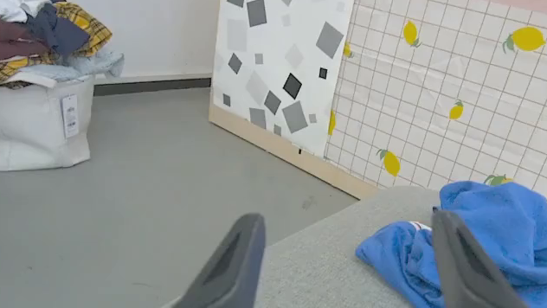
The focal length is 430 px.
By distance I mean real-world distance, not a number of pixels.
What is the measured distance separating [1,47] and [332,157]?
2.974ft

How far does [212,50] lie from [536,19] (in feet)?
5.04

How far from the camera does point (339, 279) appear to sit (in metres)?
0.37

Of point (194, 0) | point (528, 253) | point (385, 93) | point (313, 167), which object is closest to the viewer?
point (528, 253)

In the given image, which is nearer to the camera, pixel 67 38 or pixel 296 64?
pixel 67 38

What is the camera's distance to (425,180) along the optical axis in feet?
3.71

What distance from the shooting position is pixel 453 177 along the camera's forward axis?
41.48 inches

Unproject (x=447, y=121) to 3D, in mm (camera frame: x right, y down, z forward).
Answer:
(452, -88, 1063)

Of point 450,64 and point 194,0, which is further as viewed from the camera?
point 194,0

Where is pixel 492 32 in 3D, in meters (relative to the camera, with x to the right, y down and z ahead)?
(0.506, -0.286, 0.951)

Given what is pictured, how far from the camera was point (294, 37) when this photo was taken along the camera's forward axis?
135.6cm

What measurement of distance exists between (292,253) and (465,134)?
0.80 meters

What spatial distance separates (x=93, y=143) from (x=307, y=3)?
83.4 cm

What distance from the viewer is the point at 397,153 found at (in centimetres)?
118.4

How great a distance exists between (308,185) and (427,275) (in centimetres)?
105.4

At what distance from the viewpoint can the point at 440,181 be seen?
1.10 metres

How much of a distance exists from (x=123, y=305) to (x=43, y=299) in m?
0.15

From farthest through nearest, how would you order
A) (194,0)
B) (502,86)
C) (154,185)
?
(194,0)
(154,185)
(502,86)

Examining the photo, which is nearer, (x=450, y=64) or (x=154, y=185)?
(x=450, y=64)

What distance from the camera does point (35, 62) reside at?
118.7cm

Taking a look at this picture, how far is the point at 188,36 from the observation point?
80.51 inches

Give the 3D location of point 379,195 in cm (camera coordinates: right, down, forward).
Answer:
(14.5, 5.6, 56.5)
